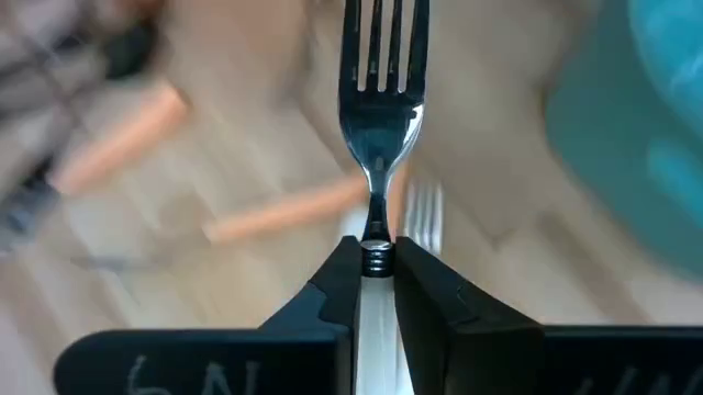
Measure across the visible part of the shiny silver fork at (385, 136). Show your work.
Actual span ≈ 2.0 cm
Edges: (344, 134), (415, 139)
Span in pixels = √((415 - 344)² + (139 - 134)²) = 71 px
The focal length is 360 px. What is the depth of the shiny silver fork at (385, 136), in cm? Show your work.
Depth = focal length × actual span / span in pixels = 360 × 2.0 / 71 = 10.1 cm
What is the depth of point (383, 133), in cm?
9.9
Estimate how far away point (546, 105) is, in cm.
21.4
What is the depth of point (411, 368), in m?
0.09
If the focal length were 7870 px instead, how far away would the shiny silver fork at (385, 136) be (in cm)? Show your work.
Depth = focal length × actual span / span in pixels = 7870 × 2.0 / 71 = 221.7 cm
